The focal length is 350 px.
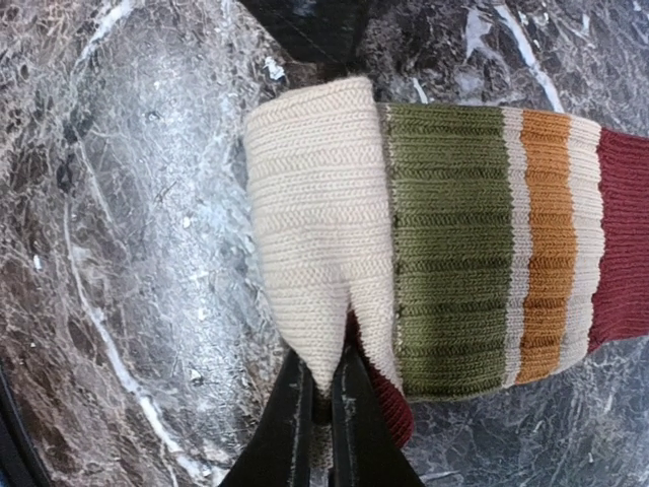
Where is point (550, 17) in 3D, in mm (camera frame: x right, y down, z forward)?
(86, -82, 87)

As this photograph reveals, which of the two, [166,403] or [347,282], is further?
[166,403]

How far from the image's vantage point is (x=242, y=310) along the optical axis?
98 millimetres

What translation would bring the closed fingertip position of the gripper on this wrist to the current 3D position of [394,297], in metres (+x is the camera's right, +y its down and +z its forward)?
(0.019, -0.017, 0.004)

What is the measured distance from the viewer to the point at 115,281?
0.320ft

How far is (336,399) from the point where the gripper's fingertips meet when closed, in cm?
2.1

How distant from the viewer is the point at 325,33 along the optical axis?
0.217 ft

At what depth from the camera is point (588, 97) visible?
0.295ft

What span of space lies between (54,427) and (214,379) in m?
0.086

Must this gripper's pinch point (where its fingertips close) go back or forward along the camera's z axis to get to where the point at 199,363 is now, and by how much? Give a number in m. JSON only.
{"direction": "forward", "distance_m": 0.019}

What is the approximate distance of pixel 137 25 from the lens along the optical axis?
0.296 feet

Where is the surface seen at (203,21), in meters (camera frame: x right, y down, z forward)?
(-0.035, -0.070, 0.090)

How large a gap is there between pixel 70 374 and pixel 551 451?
19.1 cm

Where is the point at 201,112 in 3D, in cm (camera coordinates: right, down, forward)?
(-3.3, -3.9, 9.3)

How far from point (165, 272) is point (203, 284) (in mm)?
12

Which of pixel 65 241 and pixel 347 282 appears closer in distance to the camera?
pixel 347 282

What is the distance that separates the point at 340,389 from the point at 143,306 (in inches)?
2.73

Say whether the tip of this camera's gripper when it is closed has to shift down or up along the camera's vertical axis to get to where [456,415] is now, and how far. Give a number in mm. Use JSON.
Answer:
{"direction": "down", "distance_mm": 27}

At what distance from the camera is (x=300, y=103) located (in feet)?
0.238

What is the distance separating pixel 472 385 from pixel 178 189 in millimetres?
101

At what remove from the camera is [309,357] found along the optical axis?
0.072 m

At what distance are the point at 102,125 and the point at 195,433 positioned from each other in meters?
0.107

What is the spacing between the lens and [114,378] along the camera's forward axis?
101 millimetres

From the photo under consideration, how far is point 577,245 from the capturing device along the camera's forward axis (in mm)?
81
